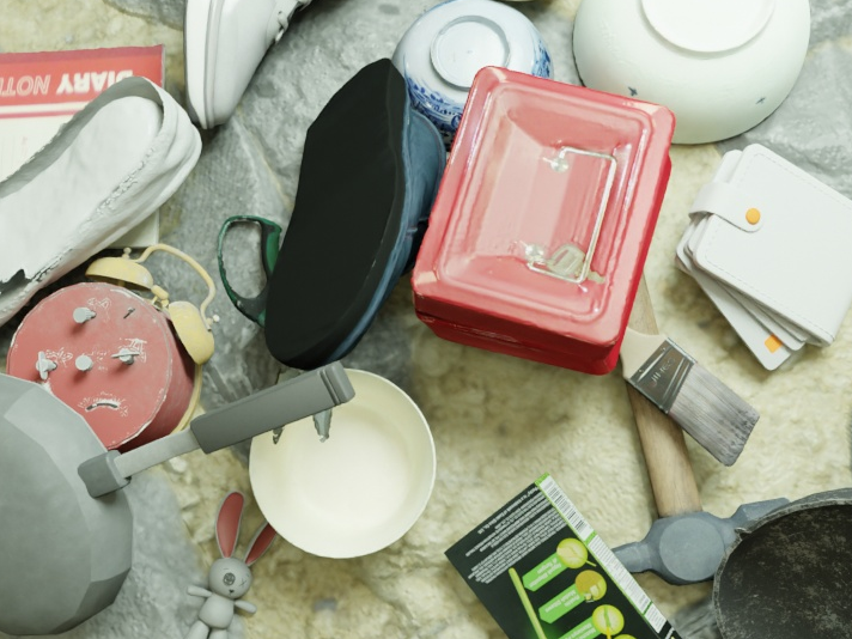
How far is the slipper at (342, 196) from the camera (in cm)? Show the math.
Edges: (393, 65), (293, 368)
Actual size across the view ~ 19.6 cm
Size in the image = sqrt((393 - 293)**2 + (368 - 65)**2) = 319 px
Focal length ~ 1100 px
Depth = focal length * actual size / size in the image = 1100 * 19.6 / 319 = 67.6 cm
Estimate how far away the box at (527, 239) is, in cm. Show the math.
Edges: (581, 87), (505, 354)
Actual size across the view ~ 17.0 cm
Size in the image = sqrt((581 - 505)**2 + (354 - 87)**2) = 278 px
Depth = focal length * actual size / size in the image = 1100 * 17.0 / 278 = 67.3 cm
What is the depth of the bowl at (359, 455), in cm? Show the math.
Edges: (270, 525), (422, 412)
Actual size across the view ~ 12.1 cm
Size in the image = sqrt((422 - 270)**2 + (525 - 412)**2) = 189 px
Depth = focal length * actual size / size in the image = 1100 * 12.1 / 189 = 70.4 cm
